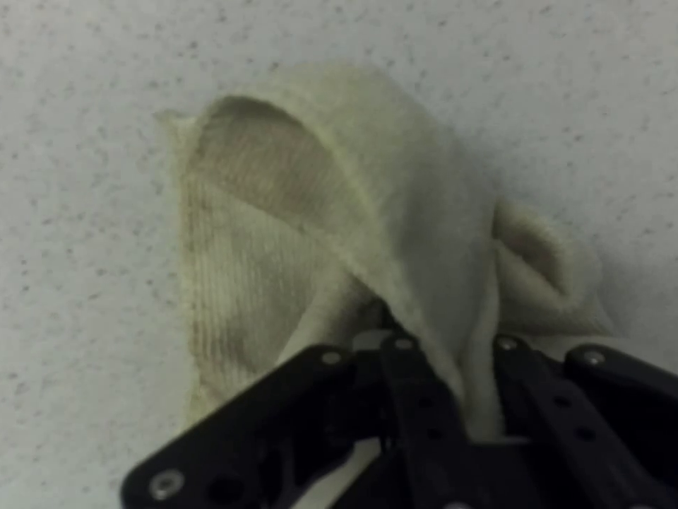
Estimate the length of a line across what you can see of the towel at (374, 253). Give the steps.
True size: about 12.2 cm
Edges: (179, 271), (573, 236)
Apparent size = sqrt((573 - 179)^2 + (271 - 236)^2) = 396 px
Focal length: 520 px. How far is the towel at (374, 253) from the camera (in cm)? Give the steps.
Distance from the camera = focal length * true size / apparent size = 520 * 12.2 / 396 = 16.0 cm
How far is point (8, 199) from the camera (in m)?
0.160
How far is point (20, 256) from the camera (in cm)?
16.5
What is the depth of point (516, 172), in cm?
17.1
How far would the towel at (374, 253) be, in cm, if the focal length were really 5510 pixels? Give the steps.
Distance from the camera = focal length * true size / apparent size = 5510 * 12.2 / 396 = 169.8 cm
